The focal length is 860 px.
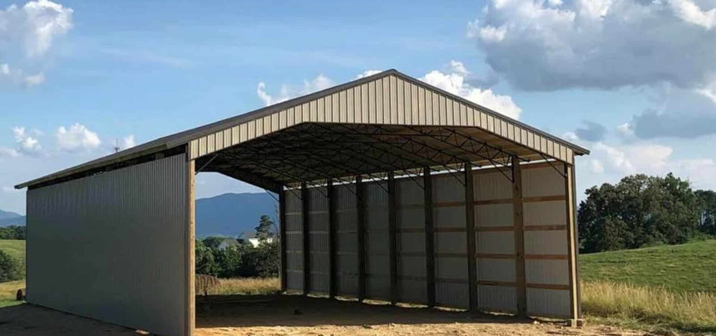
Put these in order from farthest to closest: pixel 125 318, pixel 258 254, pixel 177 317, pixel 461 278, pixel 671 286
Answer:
pixel 258 254
pixel 671 286
pixel 461 278
pixel 125 318
pixel 177 317

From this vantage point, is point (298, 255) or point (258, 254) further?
point (258, 254)

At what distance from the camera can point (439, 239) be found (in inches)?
878

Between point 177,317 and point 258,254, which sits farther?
point 258,254

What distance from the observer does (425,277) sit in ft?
75.3

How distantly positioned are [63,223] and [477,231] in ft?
36.5

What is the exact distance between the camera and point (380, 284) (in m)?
25.0

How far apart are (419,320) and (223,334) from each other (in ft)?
14.9

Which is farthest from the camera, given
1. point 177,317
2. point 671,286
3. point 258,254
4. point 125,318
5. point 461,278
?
point 258,254

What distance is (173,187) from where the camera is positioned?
1570 centimetres

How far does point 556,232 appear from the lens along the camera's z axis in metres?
18.7

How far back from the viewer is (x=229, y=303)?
2522 centimetres

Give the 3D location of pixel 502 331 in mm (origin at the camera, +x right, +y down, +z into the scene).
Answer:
(2832, 3200, 16844)

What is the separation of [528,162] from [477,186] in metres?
1.71

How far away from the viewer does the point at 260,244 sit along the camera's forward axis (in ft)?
145

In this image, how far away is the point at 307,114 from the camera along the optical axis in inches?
624

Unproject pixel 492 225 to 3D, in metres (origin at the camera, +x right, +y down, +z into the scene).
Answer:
(3.19, 1.35, 20.34)

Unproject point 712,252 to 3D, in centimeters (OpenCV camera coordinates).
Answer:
(1540, 365, 3744)

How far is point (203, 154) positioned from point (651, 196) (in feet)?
160

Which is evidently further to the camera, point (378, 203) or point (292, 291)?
point (292, 291)

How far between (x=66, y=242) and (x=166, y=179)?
821cm

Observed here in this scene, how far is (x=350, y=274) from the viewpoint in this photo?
2653 cm

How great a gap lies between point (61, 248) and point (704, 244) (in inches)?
1226
